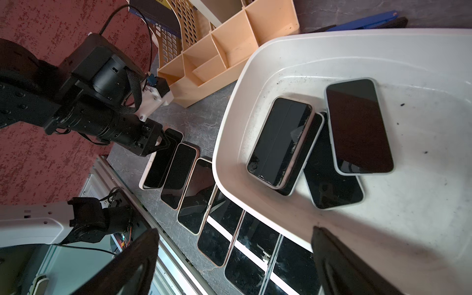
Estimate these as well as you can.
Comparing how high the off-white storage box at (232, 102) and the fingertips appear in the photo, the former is higher.
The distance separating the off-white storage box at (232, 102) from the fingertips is 9.8 inches.
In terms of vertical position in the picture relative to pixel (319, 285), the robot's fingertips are further up.
